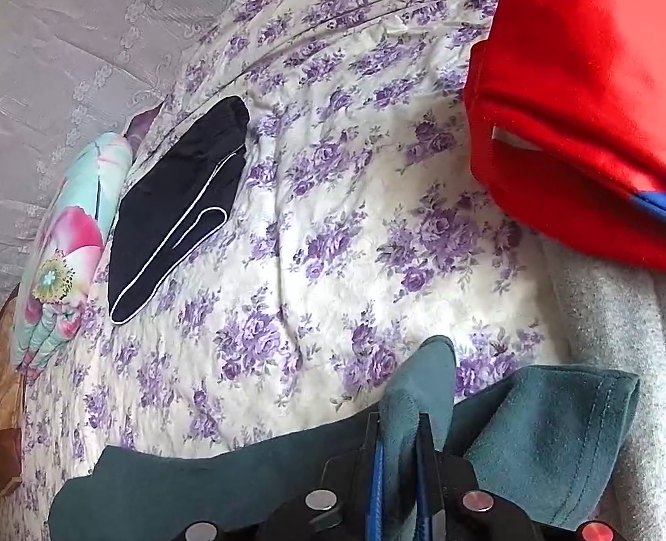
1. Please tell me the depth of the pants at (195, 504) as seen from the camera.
approximately 240 millimetres
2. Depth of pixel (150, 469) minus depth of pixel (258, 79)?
approximately -230 millimetres
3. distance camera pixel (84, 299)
approximately 561 millimetres
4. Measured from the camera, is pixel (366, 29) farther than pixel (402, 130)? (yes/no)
yes
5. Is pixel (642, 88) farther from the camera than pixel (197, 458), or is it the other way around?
pixel (197, 458)
